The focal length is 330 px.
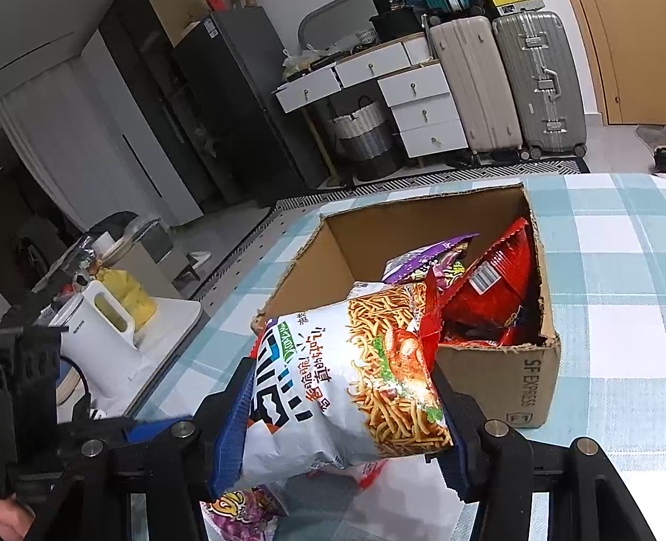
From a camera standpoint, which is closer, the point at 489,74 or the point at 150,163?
the point at 489,74

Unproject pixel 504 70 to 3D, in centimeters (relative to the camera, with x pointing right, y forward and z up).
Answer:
(79.5, 117.1, 95.0)

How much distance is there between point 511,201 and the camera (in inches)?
9.24

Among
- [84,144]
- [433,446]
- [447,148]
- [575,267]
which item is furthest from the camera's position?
[84,144]

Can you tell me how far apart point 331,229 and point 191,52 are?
2.224 metres

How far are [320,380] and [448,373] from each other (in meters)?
0.104

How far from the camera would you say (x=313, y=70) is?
1.620 metres

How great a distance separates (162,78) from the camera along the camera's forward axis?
2.051 metres

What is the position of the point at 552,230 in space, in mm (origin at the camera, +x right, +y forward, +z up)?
(252, 314, 49)

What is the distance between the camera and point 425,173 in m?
1.706

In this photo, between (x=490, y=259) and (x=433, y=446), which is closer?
(x=433, y=446)

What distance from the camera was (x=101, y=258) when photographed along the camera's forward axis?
114.7 cm

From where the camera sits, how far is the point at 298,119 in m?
2.031

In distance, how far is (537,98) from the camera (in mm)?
1160

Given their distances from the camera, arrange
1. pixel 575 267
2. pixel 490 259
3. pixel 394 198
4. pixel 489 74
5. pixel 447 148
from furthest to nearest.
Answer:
pixel 447 148 → pixel 489 74 → pixel 394 198 → pixel 575 267 → pixel 490 259

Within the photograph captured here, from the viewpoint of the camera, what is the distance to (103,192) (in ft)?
8.845

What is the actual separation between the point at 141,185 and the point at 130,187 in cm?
12.9

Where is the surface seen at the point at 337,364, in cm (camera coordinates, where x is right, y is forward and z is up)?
(0.1, 9.0, -2.6)

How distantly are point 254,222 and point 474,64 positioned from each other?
173.9 centimetres

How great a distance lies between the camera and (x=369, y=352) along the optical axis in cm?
9.0

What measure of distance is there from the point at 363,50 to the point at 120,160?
275.6 centimetres

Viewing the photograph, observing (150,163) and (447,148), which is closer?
(447,148)

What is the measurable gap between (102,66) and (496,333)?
363.4cm
